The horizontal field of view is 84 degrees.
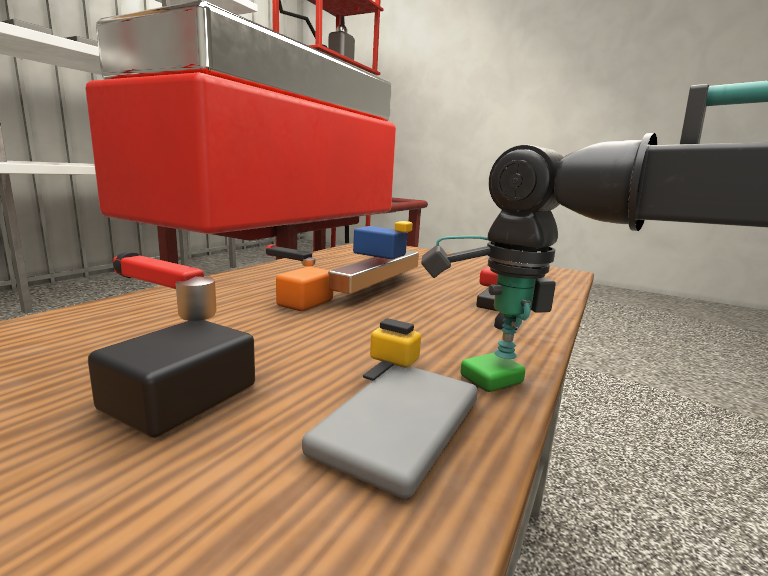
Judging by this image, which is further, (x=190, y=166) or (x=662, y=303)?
(x=662, y=303)

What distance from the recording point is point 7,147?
2.840 meters

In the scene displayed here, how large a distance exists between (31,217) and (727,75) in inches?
209.82

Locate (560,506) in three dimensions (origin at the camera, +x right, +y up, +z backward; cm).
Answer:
(53.2, -65.9, -129.1)

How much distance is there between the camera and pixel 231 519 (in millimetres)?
284

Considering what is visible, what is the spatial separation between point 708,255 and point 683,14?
195.6cm

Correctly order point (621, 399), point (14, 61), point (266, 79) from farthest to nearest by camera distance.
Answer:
point (14, 61), point (621, 399), point (266, 79)

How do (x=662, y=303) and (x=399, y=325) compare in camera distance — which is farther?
(x=662, y=303)

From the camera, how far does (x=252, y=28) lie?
1415 mm

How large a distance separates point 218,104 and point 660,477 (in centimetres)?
187.7

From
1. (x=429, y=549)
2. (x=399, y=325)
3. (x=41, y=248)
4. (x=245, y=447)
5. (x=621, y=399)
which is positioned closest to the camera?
(x=429, y=549)

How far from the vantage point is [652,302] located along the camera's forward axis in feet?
11.767

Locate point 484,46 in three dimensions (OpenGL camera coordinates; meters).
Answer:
(0.976, 2.344, -4.155)

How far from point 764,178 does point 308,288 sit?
21.76 inches

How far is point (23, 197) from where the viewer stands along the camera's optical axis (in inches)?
116.66

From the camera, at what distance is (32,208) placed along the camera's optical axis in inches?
118.89

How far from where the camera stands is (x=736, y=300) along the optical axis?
363.3 cm

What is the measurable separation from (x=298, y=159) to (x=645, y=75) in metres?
3.445

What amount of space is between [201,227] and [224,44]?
1.879 feet

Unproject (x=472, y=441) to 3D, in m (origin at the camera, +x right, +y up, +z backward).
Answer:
(0.079, -0.137, -0.381)

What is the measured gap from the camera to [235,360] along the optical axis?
1.375ft

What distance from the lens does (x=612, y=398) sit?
195.4cm

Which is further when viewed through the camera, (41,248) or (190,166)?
(41,248)
